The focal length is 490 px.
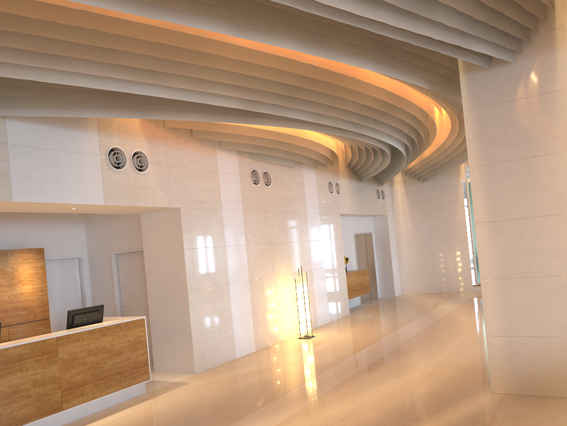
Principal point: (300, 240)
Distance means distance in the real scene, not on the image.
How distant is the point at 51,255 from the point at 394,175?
8.63 meters

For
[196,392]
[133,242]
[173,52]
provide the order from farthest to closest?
[133,242], [196,392], [173,52]

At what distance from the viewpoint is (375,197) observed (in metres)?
14.9

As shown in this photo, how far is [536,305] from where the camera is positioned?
515cm

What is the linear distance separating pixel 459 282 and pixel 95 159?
38.8 feet

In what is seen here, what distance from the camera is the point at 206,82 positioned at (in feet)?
17.7

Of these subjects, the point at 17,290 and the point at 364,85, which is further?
the point at 17,290

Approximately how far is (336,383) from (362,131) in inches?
152

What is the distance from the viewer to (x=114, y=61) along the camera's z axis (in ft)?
15.1

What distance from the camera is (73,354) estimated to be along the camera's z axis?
5888mm

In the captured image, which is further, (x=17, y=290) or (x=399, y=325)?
(x=399, y=325)

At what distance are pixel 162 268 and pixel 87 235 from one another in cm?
218

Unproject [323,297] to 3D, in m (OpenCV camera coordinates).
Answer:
(0.54, 1.30, 11.47)

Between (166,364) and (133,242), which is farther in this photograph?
(133,242)

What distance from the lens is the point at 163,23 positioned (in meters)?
4.51

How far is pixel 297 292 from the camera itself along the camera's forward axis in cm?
984

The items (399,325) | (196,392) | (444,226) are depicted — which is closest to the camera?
(196,392)

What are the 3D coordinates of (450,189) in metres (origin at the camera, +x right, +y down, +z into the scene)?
(4.66, -1.59, 15.21)

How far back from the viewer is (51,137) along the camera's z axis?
232 inches

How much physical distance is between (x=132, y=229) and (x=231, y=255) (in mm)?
1754

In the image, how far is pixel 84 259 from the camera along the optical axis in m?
9.08

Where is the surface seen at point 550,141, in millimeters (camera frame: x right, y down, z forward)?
(2565, -1020, 5035)

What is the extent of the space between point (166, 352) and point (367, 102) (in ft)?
16.3
